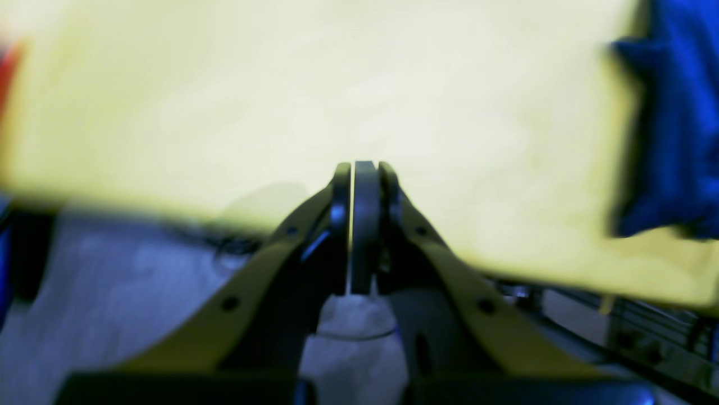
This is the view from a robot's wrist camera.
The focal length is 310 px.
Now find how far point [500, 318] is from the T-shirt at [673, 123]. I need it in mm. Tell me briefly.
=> That's roughly 277 mm.
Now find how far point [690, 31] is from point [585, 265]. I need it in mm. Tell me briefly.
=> That's roughly 193 mm.
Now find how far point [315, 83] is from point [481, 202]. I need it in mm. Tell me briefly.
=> That's roughly 120 mm.
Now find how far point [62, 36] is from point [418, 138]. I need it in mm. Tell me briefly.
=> That's roughly 162 mm.
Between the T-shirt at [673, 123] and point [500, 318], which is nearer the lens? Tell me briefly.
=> Point [500, 318] is in front.
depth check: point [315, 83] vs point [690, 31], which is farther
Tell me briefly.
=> That's point [690, 31].
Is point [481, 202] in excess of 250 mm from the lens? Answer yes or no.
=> no
